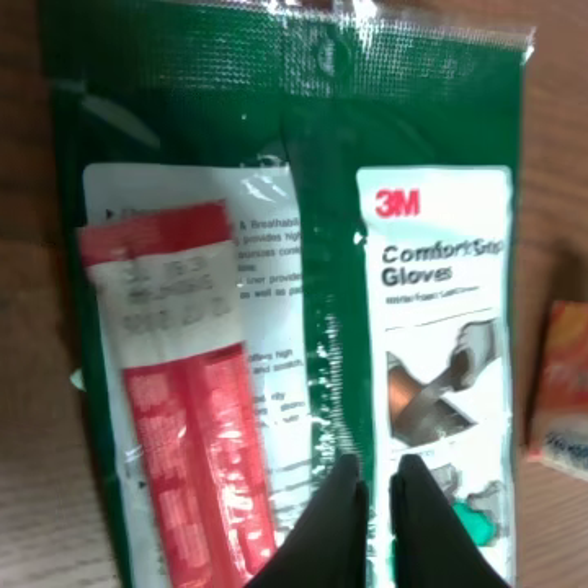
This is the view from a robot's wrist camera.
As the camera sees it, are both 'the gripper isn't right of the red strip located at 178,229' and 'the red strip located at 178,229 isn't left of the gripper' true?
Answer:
no
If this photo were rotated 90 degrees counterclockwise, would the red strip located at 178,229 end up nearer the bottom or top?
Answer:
bottom
